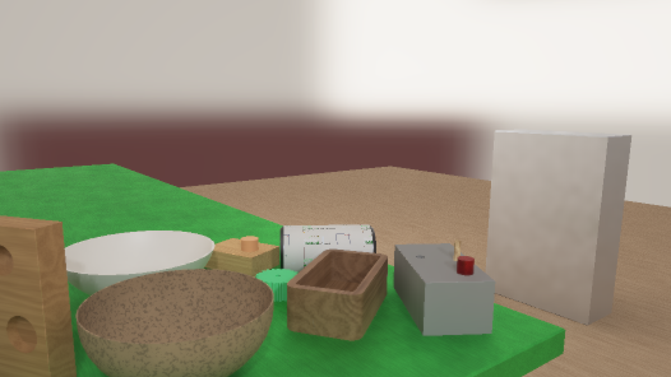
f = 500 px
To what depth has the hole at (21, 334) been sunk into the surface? 0.9 cm.
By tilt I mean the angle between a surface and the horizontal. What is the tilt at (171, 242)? 60 deg.
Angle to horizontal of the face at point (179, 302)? 62 deg.
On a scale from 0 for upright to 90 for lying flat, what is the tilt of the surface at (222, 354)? 12 deg.
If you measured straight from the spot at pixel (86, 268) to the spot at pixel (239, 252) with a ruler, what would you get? 18.7 cm.
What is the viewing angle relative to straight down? 80 deg.
